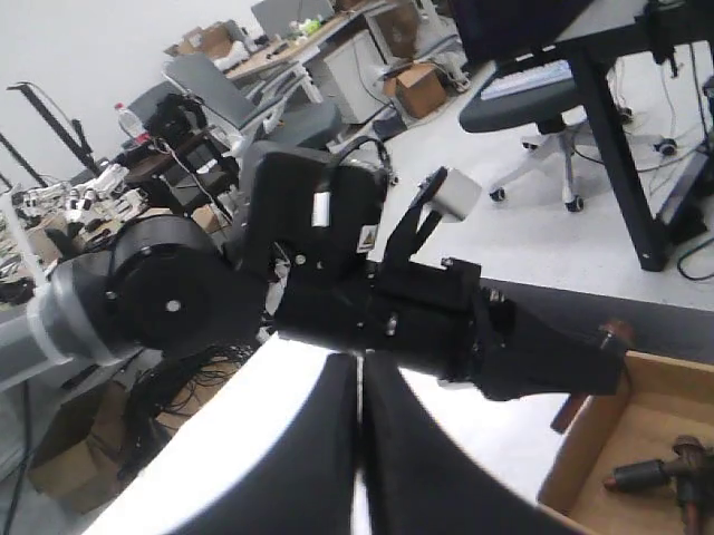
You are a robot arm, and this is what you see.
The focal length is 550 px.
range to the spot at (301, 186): 0.28 metres
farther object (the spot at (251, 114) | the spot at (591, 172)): the spot at (251, 114)
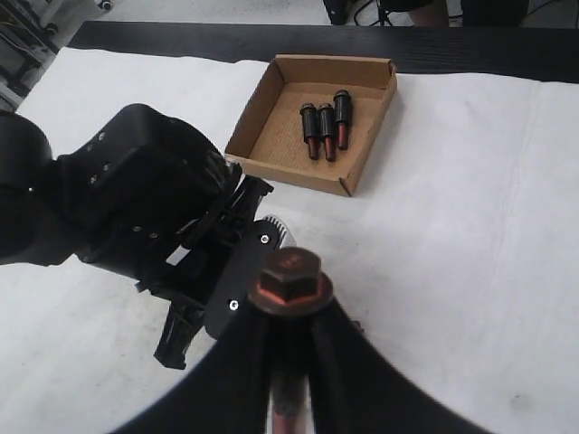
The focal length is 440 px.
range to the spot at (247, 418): 0.06 metres
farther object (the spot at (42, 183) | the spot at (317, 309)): the spot at (42, 183)
